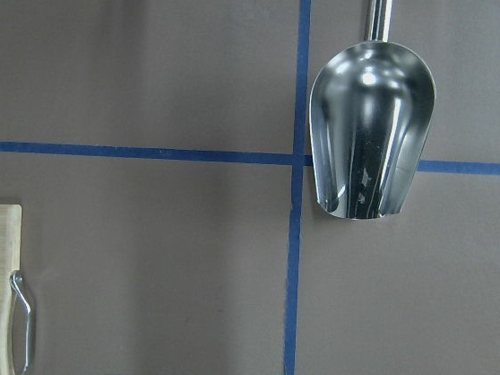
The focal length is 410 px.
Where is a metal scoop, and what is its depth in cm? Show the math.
Position in the image: (371, 103)
Edge pixels: (322, 69), (434, 97)
Apparent size = √((434 − 322)² + (97 − 69)²) = 115 px
Physical size ≈ 9.0 cm
Depth = focal length × physical size / apparent size = 410 × 9.0 / 115 = 32.1 cm
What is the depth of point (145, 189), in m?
0.39
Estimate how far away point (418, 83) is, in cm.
32.6
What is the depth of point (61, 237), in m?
0.39
